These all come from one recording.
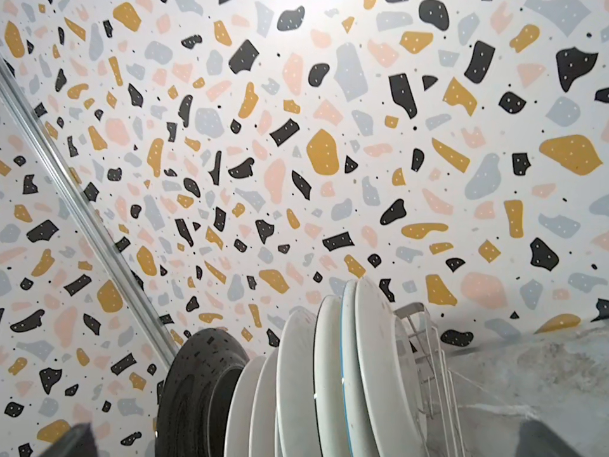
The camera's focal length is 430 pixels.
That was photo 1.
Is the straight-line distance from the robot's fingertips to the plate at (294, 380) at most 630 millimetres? yep
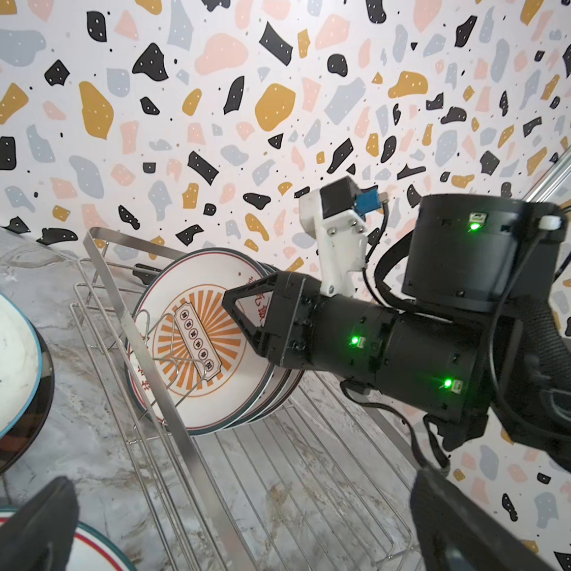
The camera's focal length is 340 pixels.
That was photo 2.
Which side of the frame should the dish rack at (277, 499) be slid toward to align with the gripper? left
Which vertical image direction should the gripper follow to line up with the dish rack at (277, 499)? down
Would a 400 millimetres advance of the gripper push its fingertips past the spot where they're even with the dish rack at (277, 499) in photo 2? yep
